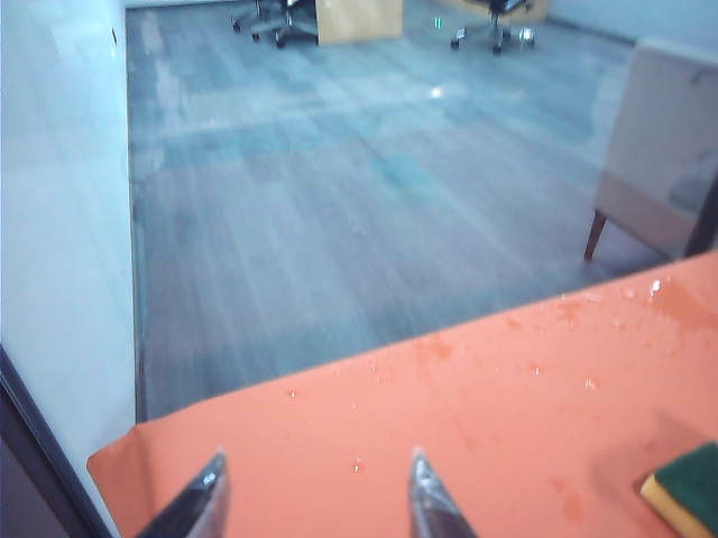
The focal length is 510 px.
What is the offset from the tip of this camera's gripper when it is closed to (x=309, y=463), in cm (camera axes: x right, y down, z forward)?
(-3.9, 11.7, 31.5)

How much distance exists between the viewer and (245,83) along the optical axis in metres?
3.533

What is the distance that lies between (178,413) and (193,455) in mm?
51

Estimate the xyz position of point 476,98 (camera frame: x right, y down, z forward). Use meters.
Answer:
(0.688, -1.103, 3.265)

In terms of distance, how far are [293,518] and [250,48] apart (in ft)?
14.795

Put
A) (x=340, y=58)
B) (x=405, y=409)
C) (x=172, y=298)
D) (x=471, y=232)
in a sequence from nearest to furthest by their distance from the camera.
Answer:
(x=405, y=409), (x=172, y=298), (x=471, y=232), (x=340, y=58)

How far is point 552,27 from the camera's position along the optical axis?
4.791 metres

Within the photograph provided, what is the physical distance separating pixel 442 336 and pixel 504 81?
3.425 meters

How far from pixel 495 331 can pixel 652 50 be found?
124.2cm

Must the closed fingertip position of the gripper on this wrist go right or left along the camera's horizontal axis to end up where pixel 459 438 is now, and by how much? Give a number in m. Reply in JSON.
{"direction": "right", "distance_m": 0.085}

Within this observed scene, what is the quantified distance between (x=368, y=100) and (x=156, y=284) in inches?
79.12

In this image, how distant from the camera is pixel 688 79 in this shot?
1.294 m

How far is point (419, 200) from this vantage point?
7.234ft

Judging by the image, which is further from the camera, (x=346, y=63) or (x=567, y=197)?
(x=346, y=63)

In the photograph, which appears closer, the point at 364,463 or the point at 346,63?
the point at 364,463

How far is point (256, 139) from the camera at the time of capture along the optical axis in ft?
9.011

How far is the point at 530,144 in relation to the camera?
2688mm

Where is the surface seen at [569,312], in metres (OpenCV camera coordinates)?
(0.221, 0.046, 0.562)

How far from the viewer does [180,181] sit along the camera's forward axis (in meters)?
2.365

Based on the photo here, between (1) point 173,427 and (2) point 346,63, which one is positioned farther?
(2) point 346,63

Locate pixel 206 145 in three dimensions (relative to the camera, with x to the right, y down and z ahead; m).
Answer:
(-0.852, -0.661, 2.693)

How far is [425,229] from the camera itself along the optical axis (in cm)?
201.7

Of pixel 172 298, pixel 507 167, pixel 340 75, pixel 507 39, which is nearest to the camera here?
pixel 172 298

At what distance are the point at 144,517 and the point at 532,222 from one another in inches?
74.81

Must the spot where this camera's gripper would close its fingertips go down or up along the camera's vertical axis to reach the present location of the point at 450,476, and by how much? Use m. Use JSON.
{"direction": "down", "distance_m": 0.124}

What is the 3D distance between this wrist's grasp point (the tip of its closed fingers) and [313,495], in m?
0.325

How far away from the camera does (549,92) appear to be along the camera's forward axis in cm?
334.4
